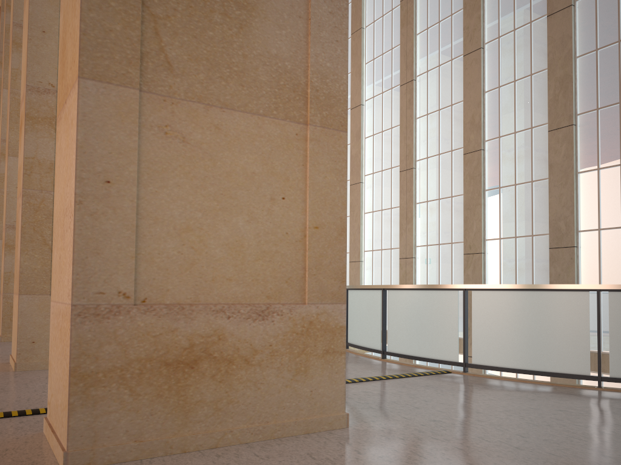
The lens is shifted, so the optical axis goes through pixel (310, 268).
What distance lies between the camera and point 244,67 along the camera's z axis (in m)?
5.80

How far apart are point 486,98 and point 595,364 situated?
9.27 meters

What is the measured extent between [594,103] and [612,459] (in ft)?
41.8

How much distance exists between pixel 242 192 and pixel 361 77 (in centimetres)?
1999

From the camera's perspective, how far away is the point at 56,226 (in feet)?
19.0

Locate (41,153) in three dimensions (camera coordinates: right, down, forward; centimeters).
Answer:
(-534, -227, 1066)

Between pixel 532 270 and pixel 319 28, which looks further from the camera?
pixel 532 270

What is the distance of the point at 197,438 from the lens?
17.5 feet

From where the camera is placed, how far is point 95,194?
4921mm

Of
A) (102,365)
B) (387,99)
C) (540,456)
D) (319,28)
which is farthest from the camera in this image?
(387,99)

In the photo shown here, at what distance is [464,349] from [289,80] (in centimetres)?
673

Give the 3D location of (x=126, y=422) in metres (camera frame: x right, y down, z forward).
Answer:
(-1.72, 1.44, 5.00)

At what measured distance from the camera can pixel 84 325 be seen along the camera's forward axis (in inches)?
190

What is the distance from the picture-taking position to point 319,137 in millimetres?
6259

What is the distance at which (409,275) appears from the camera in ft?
68.5

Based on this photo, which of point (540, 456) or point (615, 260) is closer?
point (540, 456)

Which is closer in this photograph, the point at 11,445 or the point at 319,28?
the point at 11,445

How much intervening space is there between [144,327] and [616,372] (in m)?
7.82

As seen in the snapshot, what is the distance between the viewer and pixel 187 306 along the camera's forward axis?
535cm

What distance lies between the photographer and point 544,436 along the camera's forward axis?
5.99 meters

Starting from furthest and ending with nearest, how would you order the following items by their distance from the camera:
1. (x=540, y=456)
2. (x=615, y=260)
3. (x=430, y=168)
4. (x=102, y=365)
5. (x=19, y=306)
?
1. (x=430, y=168)
2. (x=615, y=260)
3. (x=19, y=306)
4. (x=540, y=456)
5. (x=102, y=365)

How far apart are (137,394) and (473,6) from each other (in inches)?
727

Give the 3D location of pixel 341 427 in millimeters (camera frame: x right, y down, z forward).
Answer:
(357, 1861, 6250)
